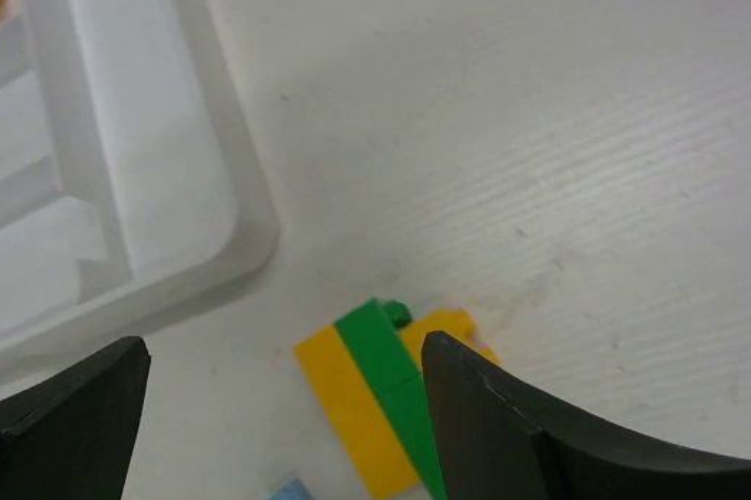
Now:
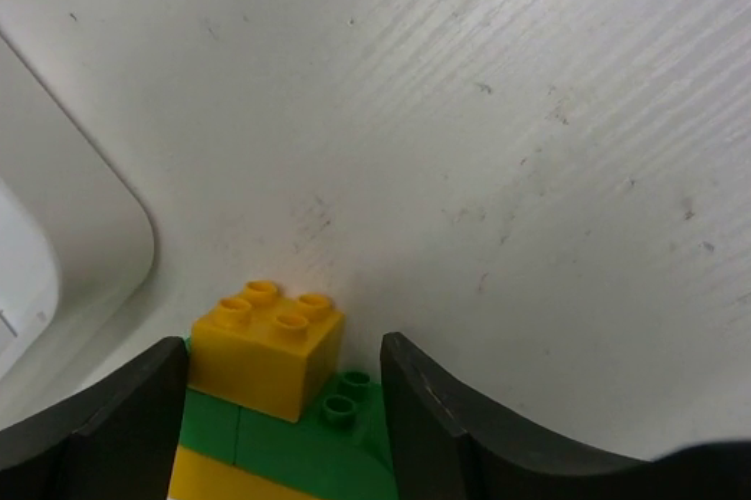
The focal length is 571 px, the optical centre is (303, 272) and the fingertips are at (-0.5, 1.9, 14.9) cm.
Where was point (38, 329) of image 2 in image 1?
[190, 262]
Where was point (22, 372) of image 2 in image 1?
[147, 294]
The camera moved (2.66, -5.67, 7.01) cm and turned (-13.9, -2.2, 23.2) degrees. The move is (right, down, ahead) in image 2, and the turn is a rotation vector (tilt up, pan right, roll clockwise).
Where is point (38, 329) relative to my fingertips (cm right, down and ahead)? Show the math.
In image 1: (190, 262)
Lens distortion: small
Corrected for the turn = (190, 262) rotated by (13.9, 2.2, -23.2) degrees = (187, 167)
Disparity in y = 167 - 329 = -162 px
Pixels from centre = 167 - 272 = -105 px
Depth = (focal length * move down - pixels from centre * move ahead) / disparity = (571 * (-5.67) - (-105) * 7.01) / (-162) = (-3237.57 - (-736.05)) / (-162) = -2501.52 / (-162) = 15.4 cm
Right of the camera = (x - centre x) * depth / focal length = (38 - 303) * 15.4 / 571 = -7.1 cm
Down from the camera = (y - centre y) * depth / focal length = (329 - 272) * 15.4 / 571 = 1.5 cm
From the fingertips = (right, down, depth) - fingertips = (-7.1, 1.5, 15.4) - (-0.5, 1.9, 14.9) = (-6.6, -0.4, 0.5) cm
Between the fingers? no
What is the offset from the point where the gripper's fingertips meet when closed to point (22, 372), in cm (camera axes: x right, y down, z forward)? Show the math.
In image 1: (147, 294)
Lens distortion: small
Corrected for the turn = (147, 294) rotated by (13.9, 2.2, -23.2) degrees = (162, 214)
Disparity in y = 214 - 372 = -158 px
Pixels from centre = 214 - 272 = -58 px
Depth = (focal length * move down - pixels from centre * move ahead) / disparity = (571 * (-5.67) - (-58) * 7.01) / (-158) = (-3237.57 - (-406.58)) / (-158) = -2830.99 / (-158) = 17.9 cm
Right of the camera = (x - centre x) * depth / focal length = (22 - 303) * 17.9 / 571 = -8.8 cm
Down from the camera = (y - centre y) * depth / focal length = (372 - 272) * 17.9 / 571 = 3.1 cm
From the fingertips = (right, down, depth) - fingertips = (-8.8, 3.1, 17.9) - (-0.5, 1.9, 14.9) = (-8.3, 1.2, 3.0) cm
Between the fingers? no
